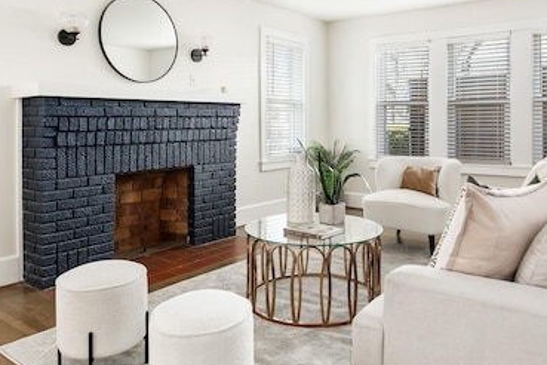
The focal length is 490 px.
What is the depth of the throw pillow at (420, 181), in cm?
446.9
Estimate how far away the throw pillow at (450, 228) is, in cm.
182.5
